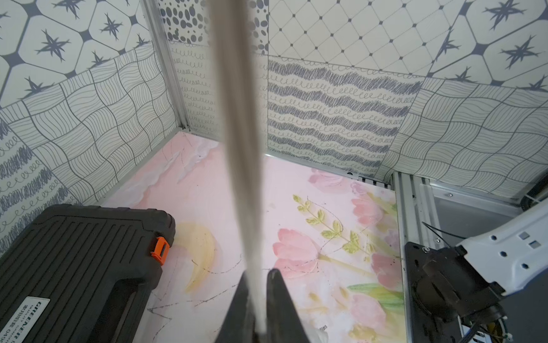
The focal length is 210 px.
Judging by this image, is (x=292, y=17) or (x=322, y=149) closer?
(x=292, y=17)

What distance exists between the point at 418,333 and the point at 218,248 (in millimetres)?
386

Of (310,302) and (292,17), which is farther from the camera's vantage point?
(292,17)

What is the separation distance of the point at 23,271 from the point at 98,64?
41.0cm

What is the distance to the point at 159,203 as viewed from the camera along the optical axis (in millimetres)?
531

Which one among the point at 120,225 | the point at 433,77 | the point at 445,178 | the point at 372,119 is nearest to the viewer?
the point at 120,225

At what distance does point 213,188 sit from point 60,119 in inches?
14.08

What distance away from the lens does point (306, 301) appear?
0.409m

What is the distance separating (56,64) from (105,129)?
162 millimetres

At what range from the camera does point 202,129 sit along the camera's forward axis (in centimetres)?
79.7

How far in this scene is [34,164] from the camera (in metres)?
0.391

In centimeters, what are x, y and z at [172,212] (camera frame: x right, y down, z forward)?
(-25.6, 9.5, 51.5)

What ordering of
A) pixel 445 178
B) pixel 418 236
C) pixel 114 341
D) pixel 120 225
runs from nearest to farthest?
1. pixel 114 341
2. pixel 120 225
3. pixel 418 236
4. pixel 445 178

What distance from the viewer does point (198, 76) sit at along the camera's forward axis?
25.42 inches

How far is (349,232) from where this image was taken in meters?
0.506

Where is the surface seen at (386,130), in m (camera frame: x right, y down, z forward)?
(0.292, -0.103, 0.566)

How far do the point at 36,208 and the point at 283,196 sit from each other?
547 mm

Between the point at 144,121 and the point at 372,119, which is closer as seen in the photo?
the point at 372,119

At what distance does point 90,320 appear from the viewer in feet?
0.998

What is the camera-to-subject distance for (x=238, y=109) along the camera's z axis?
3.20 inches

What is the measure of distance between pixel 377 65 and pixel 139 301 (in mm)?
635

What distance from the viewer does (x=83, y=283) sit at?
1.087 ft

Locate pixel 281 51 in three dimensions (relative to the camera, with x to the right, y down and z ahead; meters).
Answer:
(0.017, -0.280, 0.514)
